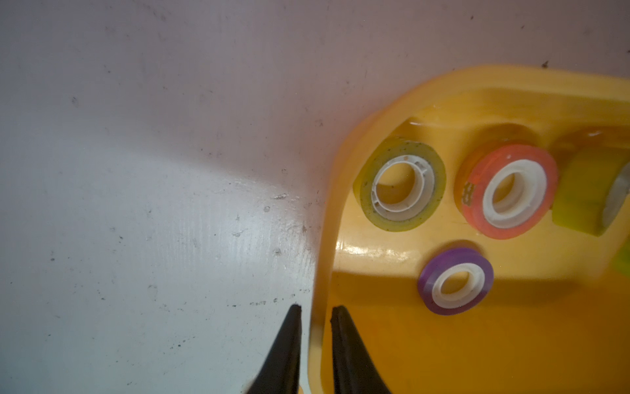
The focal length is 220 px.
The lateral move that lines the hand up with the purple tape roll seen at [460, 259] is 10 cm right.
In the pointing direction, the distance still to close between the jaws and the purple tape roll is 6 cm.
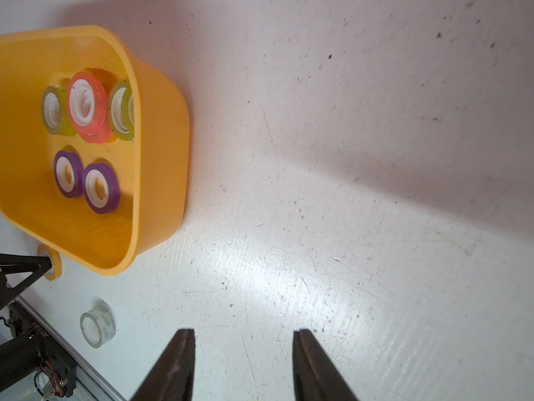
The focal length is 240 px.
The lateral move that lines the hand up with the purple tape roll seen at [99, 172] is 17 cm left.
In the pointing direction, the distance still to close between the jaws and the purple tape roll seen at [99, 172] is 18 cm.
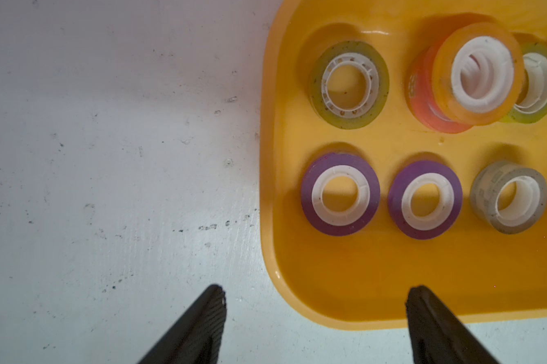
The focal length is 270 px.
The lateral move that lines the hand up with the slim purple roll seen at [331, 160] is 1 cm right.
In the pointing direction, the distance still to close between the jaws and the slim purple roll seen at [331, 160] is 9 cm.
